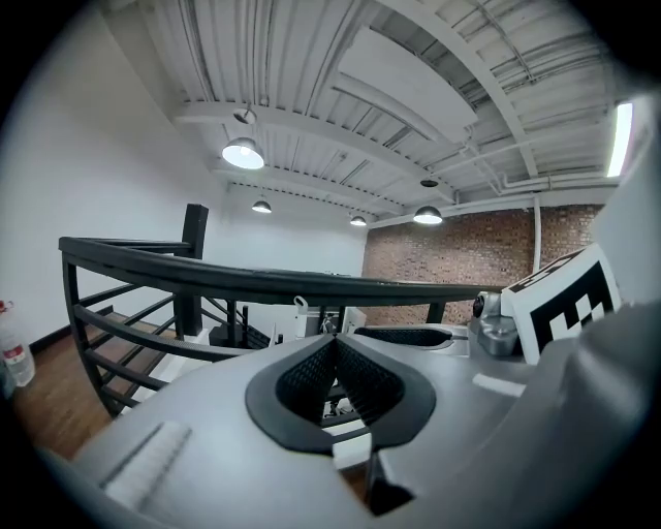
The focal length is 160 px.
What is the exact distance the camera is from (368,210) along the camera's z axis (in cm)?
603.0

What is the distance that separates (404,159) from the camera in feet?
7.805

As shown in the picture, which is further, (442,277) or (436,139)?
(442,277)

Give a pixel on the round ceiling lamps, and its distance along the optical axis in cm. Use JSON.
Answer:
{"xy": [243, 154], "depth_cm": 145.8}

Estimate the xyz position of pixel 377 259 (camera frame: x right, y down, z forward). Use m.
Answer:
(1.746, -0.078, 5.874)

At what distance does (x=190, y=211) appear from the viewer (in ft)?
3.373

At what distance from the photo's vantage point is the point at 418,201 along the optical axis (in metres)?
4.309

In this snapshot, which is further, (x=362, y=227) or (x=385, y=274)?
(x=362, y=227)

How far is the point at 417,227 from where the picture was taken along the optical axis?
13.839ft

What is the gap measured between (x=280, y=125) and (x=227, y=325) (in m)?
3.446

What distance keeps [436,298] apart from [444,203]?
4.346 meters

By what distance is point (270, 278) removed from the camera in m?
0.326

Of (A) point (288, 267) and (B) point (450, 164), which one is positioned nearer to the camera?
(B) point (450, 164)

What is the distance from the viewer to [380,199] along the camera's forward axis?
4602 millimetres

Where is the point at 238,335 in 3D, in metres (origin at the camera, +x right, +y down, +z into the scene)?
(-2.765, 2.161, 3.919)

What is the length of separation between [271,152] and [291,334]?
5924 mm

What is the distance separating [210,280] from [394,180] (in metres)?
4.129

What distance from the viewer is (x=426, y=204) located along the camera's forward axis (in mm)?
4135
